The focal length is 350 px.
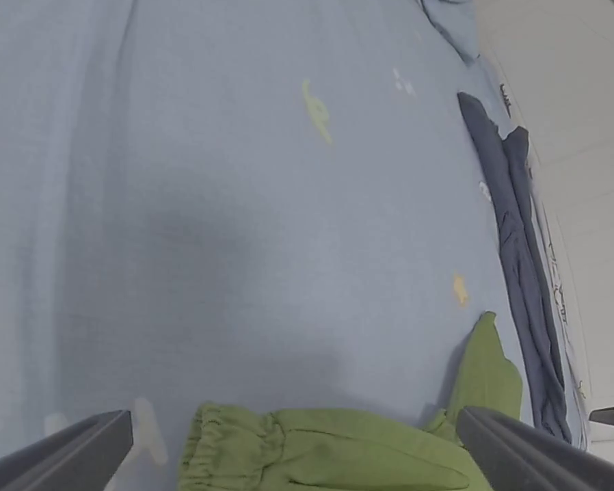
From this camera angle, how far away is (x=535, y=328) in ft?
1.587

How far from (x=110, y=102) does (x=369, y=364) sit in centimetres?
19.8

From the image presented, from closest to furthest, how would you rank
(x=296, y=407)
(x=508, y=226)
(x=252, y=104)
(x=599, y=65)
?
(x=296, y=407)
(x=252, y=104)
(x=508, y=226)
(x=599, y=65)

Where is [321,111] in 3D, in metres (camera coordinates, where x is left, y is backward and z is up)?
(-0.011, -0.248, 0.098)

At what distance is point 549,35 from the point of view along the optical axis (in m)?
0.837

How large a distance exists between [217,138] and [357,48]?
233 millimetres

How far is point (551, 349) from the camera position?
1.825 feet

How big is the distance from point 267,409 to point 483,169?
0.518 metres

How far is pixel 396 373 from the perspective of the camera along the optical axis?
8.85 inches

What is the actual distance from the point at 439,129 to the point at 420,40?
205 millimetres

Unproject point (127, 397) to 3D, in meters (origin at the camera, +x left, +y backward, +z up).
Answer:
(0.064, -0.111, -0.055)

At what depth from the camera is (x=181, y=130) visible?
0.523ft

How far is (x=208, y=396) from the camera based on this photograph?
13.4 cm

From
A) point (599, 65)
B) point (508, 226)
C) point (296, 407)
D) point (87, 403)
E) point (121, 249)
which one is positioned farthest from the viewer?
point (599, 65)

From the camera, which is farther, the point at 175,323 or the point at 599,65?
the point at 599,65

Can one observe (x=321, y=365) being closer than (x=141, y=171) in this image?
No

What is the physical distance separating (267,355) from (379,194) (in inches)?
6.37

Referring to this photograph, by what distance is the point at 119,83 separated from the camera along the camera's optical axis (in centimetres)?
14.1

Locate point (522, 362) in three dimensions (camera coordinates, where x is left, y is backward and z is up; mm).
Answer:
(-302, -436, -162)

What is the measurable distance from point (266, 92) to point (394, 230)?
0.141m

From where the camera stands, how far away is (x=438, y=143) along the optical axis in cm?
40.9

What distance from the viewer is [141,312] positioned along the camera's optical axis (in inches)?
4.90
